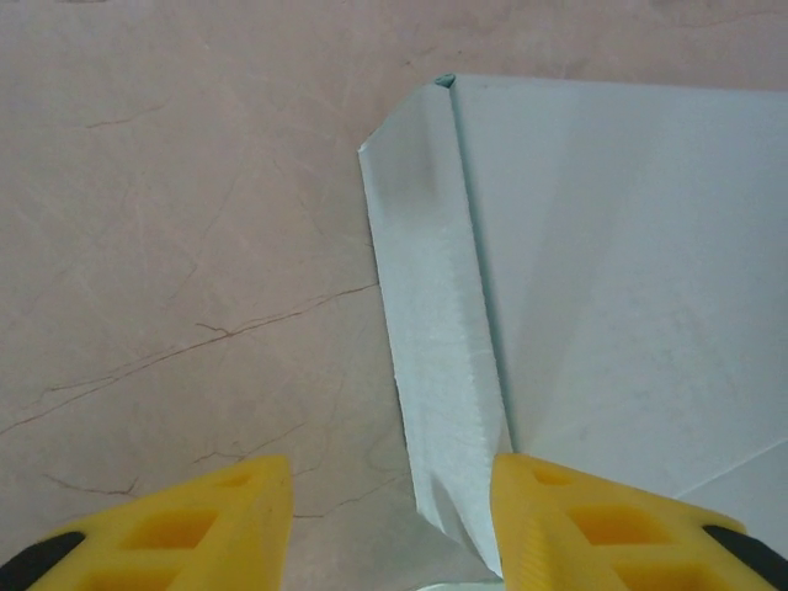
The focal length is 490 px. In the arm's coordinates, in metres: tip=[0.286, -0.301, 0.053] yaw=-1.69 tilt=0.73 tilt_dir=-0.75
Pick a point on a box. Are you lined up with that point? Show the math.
Box: at (616, 271)
Where the gripper would land, going straight down: (328, 449)
Gap right in the picture ≈ 0.052 m
Gap up in the picture ≈ 0.043 m
Picture right, in the arm's axes = (cos(yaw), sin(yaw)) = (cos(-1.69), sin(-1.69)) = (-0.119, -0.993)
Picture up, in the arm's axes = (-sin(yaw), cos(yaw)) = (0.993, -0.119)
Move = gap right * picture right + gap up * picture up = 0.052 * (-0.119, -0.993) + 0.043 * (0.993, -0.119) = (0.037, -0.057) m
Goal = tip + move = (0.286, -0.301) + (0.037, -0.057) = (0.323, -0.358) m
Length of the move = sqrt(0.037^2 + (-0.057)^2) = 0.068 m
Lined up (within 0.02 m)? 0.068 >= 0.02, so no
